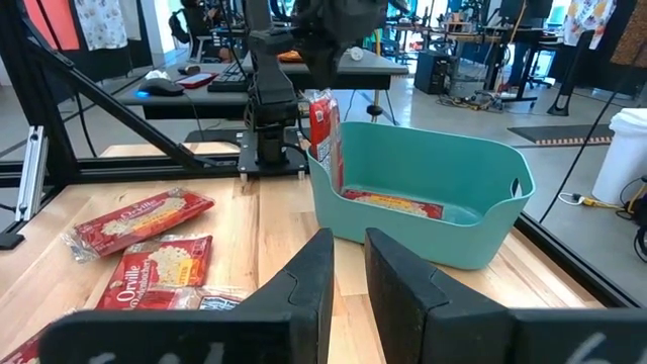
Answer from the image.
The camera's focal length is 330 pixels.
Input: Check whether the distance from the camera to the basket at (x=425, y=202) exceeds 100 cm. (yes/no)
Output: no
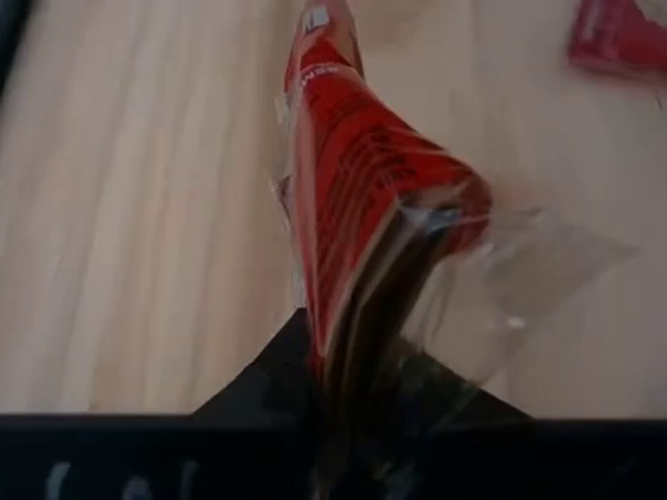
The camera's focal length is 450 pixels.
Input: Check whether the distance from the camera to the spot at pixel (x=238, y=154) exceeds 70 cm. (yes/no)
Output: no
